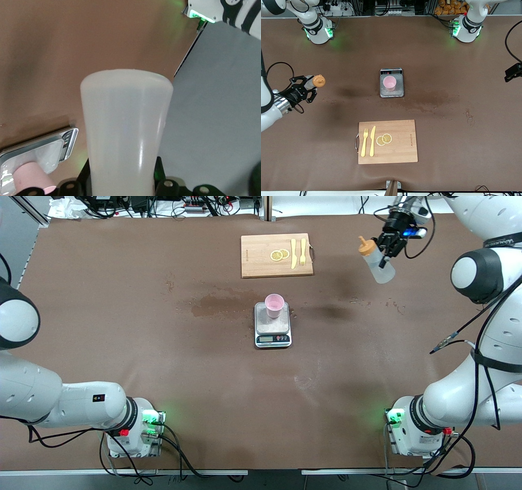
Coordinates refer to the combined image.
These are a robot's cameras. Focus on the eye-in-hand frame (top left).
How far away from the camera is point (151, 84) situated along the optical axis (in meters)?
0.118

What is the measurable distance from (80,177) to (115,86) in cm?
6.3

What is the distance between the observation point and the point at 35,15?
0.306 meters

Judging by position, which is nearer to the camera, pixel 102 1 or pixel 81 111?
pixel 102 1

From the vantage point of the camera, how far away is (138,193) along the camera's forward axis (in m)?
0.125

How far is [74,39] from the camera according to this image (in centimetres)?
38.4

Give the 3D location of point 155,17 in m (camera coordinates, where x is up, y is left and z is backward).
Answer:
(0.206, -0.064, -0.505)

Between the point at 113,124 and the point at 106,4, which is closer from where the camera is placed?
the point at 113,124

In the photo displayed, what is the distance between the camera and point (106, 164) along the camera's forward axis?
4.87 inches

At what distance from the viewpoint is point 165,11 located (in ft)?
1.697

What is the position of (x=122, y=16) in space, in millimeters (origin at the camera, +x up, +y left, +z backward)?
(177, 17, -428)

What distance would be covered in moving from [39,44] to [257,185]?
35.4cm

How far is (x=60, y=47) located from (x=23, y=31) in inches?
2.91

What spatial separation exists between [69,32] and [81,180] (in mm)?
306

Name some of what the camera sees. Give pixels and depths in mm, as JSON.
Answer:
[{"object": "bottle", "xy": [125, 133], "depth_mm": 118}, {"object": "cup", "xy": [29, 175], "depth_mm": 447}]

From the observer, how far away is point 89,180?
131 millimetres

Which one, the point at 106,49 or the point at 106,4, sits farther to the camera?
the point at 106,49

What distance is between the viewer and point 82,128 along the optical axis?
624mm
